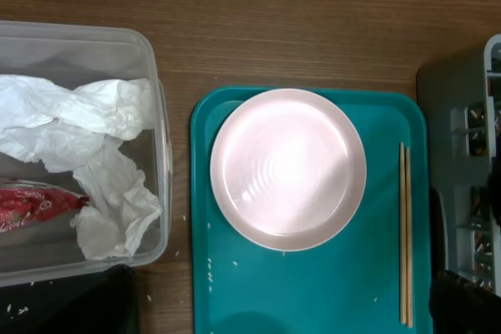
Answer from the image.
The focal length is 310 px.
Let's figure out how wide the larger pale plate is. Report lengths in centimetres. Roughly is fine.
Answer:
19
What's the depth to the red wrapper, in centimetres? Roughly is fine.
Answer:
24
